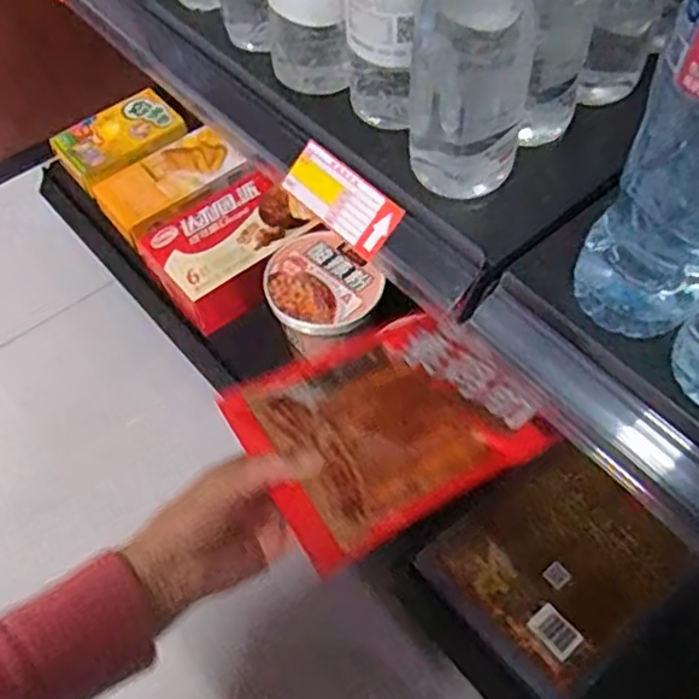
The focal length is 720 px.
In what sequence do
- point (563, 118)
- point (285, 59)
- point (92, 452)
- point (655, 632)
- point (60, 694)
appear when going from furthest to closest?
point (92, 452) → point (655, 632) → point (285, 59) → point (563, 118) → point (60, 694)

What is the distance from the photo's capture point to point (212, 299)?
0.73 meters

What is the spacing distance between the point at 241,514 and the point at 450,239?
0.697 ft

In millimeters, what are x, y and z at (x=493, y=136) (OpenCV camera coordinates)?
(81, -120, 404)

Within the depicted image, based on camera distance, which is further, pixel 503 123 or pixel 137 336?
pixel 137 336

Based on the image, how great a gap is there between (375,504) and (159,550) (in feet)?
0.43

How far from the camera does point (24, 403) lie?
798mm

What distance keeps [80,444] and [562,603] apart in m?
0.52

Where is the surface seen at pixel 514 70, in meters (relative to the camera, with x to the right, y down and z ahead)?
(0.087, -0.147, 0.377)

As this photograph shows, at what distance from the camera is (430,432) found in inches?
18.68

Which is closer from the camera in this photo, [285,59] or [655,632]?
[285,59]

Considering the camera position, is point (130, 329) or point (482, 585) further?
point (130, 329)

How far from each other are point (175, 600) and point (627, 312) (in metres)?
0.30

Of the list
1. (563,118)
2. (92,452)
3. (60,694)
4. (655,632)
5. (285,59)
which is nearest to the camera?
(60,694)

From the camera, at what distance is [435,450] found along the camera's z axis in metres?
0.47

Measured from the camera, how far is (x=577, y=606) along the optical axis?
60.4cm

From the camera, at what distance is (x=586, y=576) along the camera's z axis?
2.002ft

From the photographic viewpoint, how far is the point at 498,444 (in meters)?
0.47

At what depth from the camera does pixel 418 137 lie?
1.476ft

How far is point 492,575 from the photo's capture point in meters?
0.61

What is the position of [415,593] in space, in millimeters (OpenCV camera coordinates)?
(57, 212, 622)

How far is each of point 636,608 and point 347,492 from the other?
312 mm

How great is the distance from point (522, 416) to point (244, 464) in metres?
0.19
